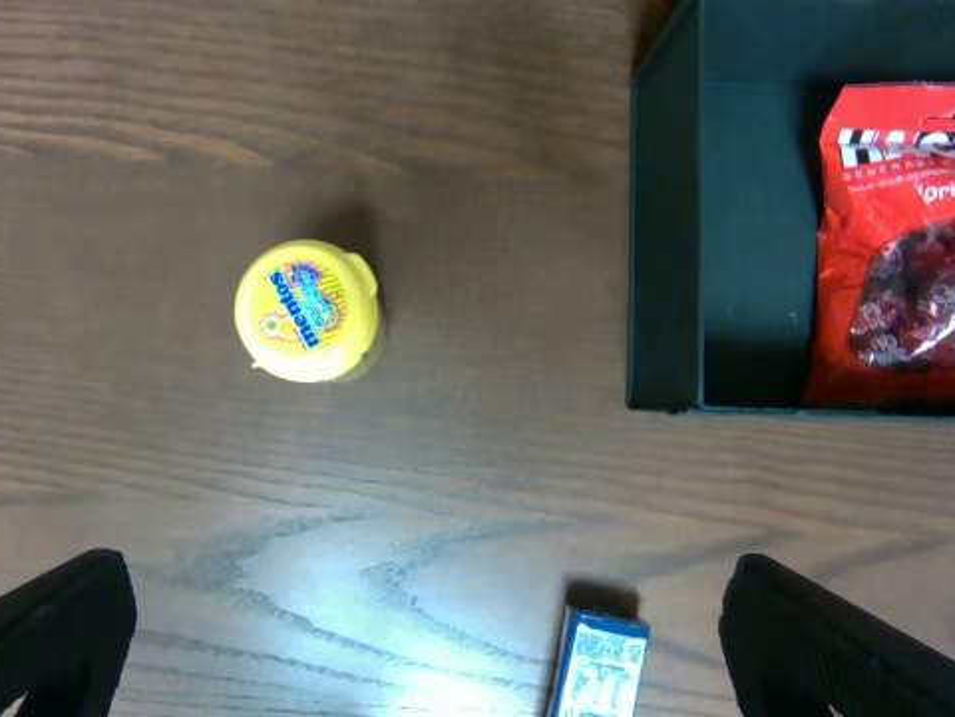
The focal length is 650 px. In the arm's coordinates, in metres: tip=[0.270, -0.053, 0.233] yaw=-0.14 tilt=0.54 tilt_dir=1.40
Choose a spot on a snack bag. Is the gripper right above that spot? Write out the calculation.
Snack bag: pixel (932, 148)
Spot straight below the gripper: (409, 462)
Offset right in the image ≈ 0.246 m
Offset up in the image ≈ 0.152 m
Image right, in the arm's axes = (cos(yaw), sin(yaw)) = (cos(-0.14), sin(-0.14)) = (0.990, -0.140)
Image up, in the arm's axes = (-sin(yaw), cos(yaw)) = (0.140, 0.990)
Move = offset right × image right + offset up × image up = 0.246 × (0.990, -0.140) + 0.152 × (0.140, 0.990) = (0.265, 0.116) m
Goal = tip + move = (0.270, -0.053) + (0.265, 0.116) = (0.535, 0.063) m
Distance to move = √(0.265² + 0.116²) = 0.289 m
Lined up (within 0.02 m)? 0.289 ≥ 0.02, so no
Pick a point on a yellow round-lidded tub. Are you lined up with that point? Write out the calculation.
Yellow round-lidded tub: pixel (309, 311)
Spot straight below the gripper: (409, 462)
Offset right in the image ≈ -0.039 m
Offset up in the image ≈ 0.064 m
Image right, in the arm's axes = (cos(yaw), sin(yaw)) = (cos(-0.14), sin(-0.14)) = (0.990, -0.140)
Image up, in the arm's axes = (-sin(yaw), cos(yaw)) = (0.140, 0.990)
Move = offset right × image right + offset up × image up = -0.039 × (0.990, -0.140) + 0.064 × (0.140, 0.990) = (-0.030, 0.069) m
Goal = tip + move = (0.270, -0.053) + (-0.030, 0.069) = (0.240, 0.016) m
Distance to move = √((-0.030)² + 0.069²) = 0.075 m
Lined up (within 0.02 m)? 0.075 ≥ 0.02, so no
